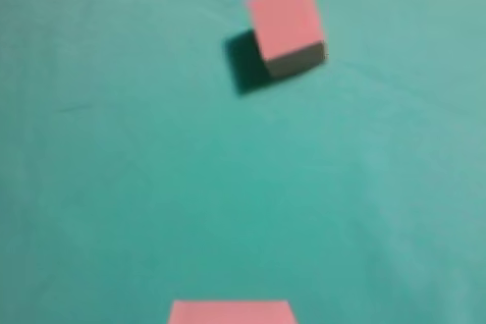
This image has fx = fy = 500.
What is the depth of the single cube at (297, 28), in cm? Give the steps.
Actual size ~ 3.0 cm
Edges: (256, 39), (320, 23)
Size in the image = sqrt((320 - 256)**2 + (39 - 23)**2) = 66 px
Depth = focal length * actual size / size in the image = 500 * 3.0 / 66 = 22.7 cm
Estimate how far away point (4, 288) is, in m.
0.291
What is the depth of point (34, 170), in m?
0.290
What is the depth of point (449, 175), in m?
0.245
